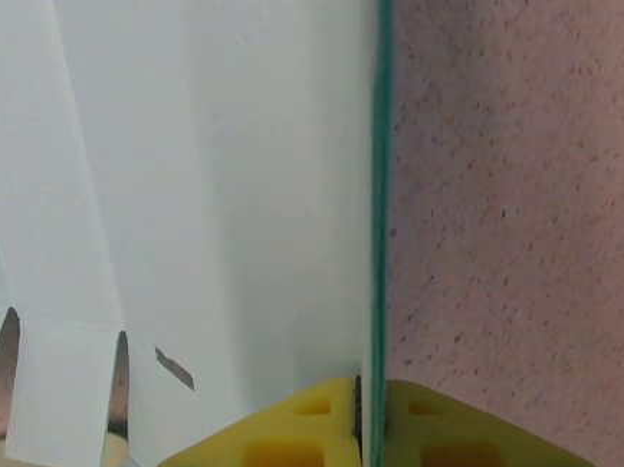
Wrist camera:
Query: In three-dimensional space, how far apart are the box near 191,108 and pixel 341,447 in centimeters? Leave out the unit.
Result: 8.9
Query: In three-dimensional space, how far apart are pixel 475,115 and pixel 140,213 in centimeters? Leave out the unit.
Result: 17.7
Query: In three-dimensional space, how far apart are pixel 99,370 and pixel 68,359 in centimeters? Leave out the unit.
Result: 1.1
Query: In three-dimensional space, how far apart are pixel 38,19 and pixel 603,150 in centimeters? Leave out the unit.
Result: 29.2
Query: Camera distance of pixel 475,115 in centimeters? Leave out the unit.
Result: 26.9
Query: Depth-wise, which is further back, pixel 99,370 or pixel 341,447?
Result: pixel 99,370
